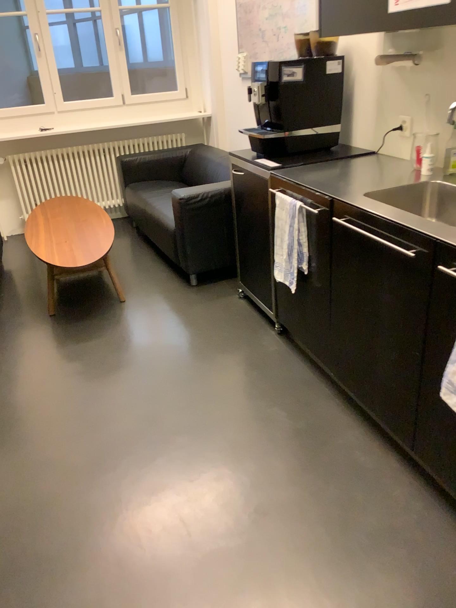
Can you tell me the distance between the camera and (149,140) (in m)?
4.90

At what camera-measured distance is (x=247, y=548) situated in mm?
1586

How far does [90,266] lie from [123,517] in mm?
1718

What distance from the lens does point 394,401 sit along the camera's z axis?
1815 millimetres

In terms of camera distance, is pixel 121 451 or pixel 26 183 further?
pixel 26 183

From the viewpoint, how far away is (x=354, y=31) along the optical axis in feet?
6.51

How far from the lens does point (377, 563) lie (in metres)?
1.51

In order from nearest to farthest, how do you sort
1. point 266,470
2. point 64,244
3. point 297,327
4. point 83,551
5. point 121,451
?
1. point 83,551
2. point 266,470
3. point 121,451
4. point 297,327
5. point 64,244

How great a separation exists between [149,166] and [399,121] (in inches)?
106

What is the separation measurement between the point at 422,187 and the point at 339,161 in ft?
1.92

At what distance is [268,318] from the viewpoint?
116 inches

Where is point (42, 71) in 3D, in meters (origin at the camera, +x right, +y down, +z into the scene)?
(-1.59, -1.95, 4.36)

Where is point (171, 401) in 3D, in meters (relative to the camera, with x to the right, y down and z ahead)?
(-0.25, 0.47, 2.30)

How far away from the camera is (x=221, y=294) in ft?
10.9

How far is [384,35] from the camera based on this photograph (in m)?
2.22

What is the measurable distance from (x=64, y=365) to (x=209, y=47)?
10.8ft

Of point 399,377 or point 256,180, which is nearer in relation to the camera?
point 399,377

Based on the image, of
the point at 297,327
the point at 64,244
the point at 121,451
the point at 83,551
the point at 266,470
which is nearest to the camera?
the point at 83,551

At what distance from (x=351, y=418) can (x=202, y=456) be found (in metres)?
0.64

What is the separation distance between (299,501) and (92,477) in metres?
0.78

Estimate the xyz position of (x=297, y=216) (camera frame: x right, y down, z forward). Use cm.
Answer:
(30, -35, 219)

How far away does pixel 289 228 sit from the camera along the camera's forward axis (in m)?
2.28

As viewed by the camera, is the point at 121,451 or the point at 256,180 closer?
the point at 121,451
